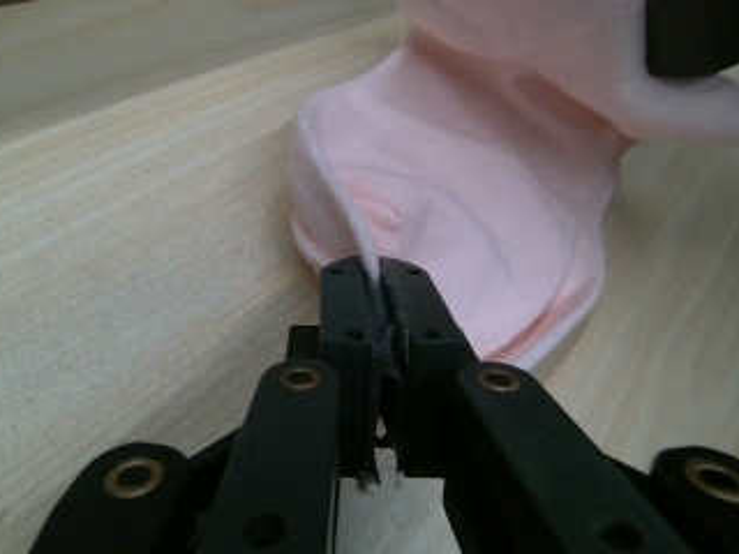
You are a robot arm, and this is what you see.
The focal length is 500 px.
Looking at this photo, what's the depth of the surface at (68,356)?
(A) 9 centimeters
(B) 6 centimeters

A

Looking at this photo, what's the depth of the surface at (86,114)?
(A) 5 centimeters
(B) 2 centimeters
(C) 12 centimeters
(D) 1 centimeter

C

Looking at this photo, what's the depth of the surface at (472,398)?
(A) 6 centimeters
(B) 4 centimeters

A

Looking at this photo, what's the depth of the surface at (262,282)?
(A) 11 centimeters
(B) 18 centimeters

A

